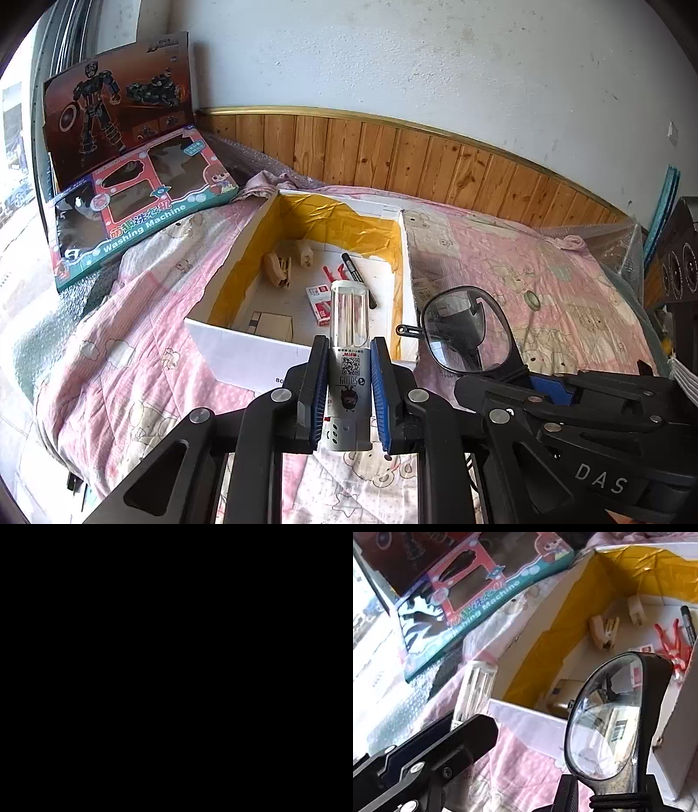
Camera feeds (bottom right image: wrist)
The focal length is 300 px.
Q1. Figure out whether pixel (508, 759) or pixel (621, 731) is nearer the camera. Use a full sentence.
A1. Checking pixel (621, 731) against pixel (508, 759), the one with less depth is pixel (621, 731).

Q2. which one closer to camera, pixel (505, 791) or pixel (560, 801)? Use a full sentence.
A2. Of pixel (505, 791) and pixel (560, 801), the shallower in depth is pixel (560, 801).

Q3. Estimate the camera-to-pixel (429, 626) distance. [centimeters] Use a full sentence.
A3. The camera is separated from pixel (429, 626) by 71.8 cm.

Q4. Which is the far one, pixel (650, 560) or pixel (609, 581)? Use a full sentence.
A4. Given pixel (650, 560) and pixel (609, 581), the farther one from the lens is pixel (609, 581).

